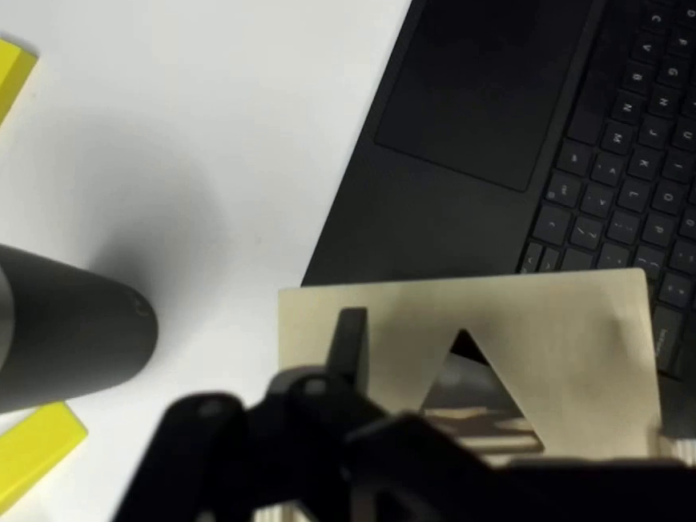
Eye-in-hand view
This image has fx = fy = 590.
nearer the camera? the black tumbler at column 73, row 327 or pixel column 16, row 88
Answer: The black tumbler at column 73, row 327.
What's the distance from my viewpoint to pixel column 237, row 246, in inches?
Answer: 13.6 in.
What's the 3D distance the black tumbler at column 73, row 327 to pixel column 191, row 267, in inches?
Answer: 3.9 in.
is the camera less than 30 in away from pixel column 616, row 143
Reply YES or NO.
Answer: YES.
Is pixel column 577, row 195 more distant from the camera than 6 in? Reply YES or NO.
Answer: YES.
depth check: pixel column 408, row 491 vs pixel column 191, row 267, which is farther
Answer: Pixel column 191, row 267.
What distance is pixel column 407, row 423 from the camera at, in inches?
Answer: 3.8 in.
